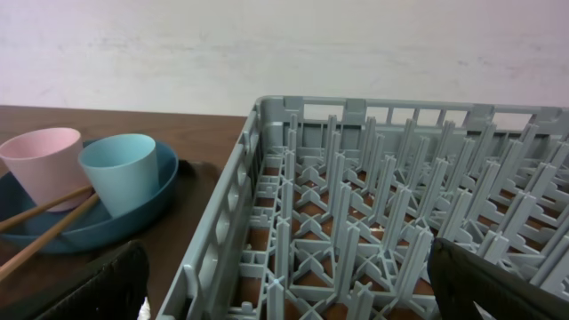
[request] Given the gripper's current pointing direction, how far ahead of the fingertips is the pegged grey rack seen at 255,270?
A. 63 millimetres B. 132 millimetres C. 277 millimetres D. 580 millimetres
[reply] B
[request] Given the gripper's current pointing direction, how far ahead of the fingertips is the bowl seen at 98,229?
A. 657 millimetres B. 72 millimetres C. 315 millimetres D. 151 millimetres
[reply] D
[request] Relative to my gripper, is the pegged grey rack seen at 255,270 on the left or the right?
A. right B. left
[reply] B
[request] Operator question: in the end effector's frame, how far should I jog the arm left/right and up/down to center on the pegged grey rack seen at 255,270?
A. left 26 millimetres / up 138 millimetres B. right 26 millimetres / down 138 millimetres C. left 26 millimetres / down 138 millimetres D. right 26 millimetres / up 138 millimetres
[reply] C
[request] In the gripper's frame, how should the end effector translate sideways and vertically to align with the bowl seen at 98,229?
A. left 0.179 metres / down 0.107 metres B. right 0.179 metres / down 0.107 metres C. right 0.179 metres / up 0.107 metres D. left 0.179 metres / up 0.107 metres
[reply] A
